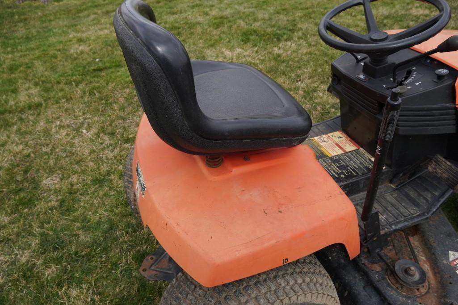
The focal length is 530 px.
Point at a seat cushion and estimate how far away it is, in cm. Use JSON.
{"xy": [246, 98], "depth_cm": 147.3}
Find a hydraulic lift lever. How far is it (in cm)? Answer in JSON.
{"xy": [380, 162], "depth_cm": 123.2}
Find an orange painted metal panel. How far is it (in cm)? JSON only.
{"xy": [240, 208], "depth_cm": 128.0}
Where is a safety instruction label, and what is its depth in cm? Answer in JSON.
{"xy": [341, 156], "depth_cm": 165.9}
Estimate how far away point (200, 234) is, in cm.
123.0
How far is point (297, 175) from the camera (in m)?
1.363
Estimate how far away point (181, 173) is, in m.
1.375
